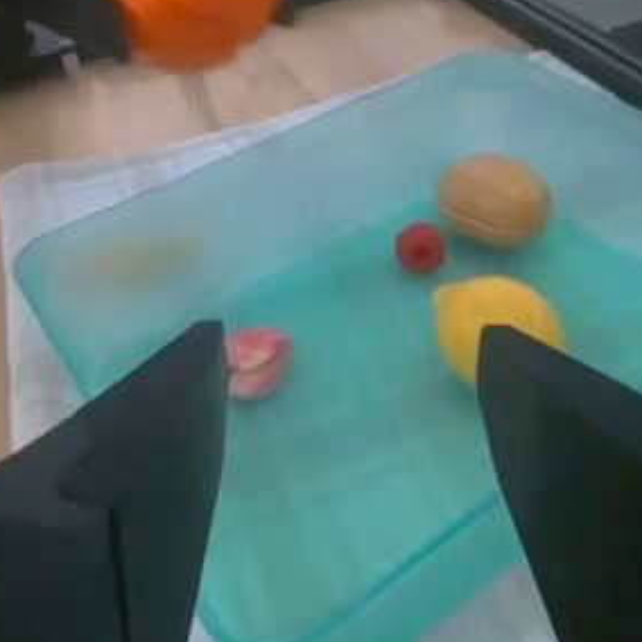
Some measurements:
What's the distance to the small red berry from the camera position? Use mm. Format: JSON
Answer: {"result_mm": 339}
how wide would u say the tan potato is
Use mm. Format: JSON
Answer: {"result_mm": 51}
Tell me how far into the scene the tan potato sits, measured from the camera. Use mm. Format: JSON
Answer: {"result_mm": 331}
